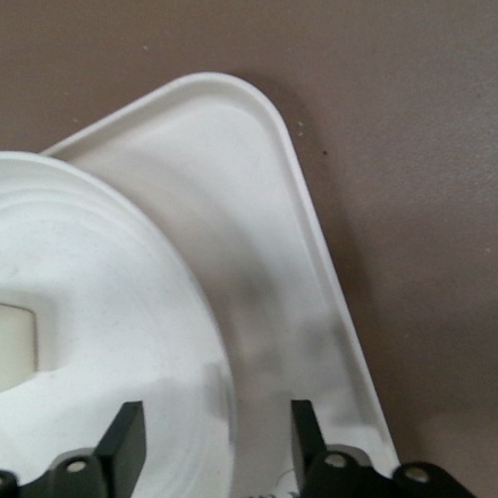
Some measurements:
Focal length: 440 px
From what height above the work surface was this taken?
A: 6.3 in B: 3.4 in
A
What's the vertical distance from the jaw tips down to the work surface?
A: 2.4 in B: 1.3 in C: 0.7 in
C
